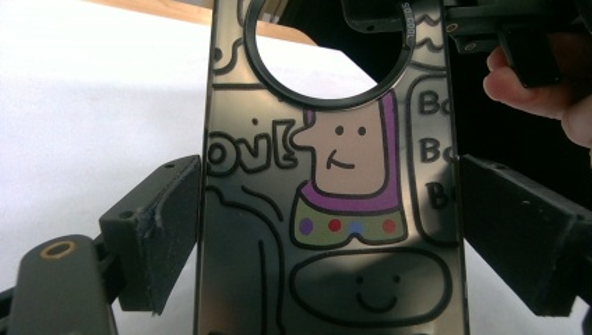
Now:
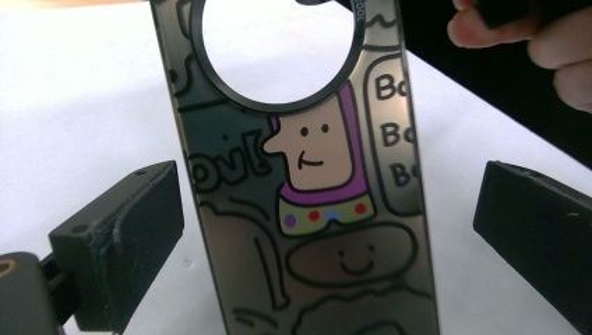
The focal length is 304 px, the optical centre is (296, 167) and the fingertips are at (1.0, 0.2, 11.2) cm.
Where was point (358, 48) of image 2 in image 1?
[452, 44]
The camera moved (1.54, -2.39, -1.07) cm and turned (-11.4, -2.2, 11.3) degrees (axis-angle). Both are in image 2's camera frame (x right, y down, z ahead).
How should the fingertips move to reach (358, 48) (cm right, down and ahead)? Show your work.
Match in image 1: (452, 44)
Lens distortion: small
With the camera's turn undone = (452, 44) rotated by (11.4, 2.2, -11.3) degrees = (450, -72)
Parallax in y = -72 − 48 = -120 px
Pixels from centre = -72 − 167 = -239 px
Depth = (focal length × move down − pixels from centre × move ahead) ÷ parallax = (304 × (-2.39) − (-239) × (-1.07)) ÷ (-120) = (-726.56 − 255.73) ÷ (-120) = -982.29 ÷ (-120) = 8.2 cm
Right of the camera = (x − centre x) × depth ÷ focal length = (358 − 296) × 8.2 ÷ 304 = 1.7 cm
Down from the camera = (y − centre y) × depth ÷ focal length = (48 − 167) × 8.2 ÷ 304 = -3.2 cm
Offset = (right, down, depth) − fingertips = (1.7, -3.2, 8.2) − (1.0, 0.2, 11.2) = (0.7, -3.4, -3.0) cm
Would closing now pinch that exact spot? no
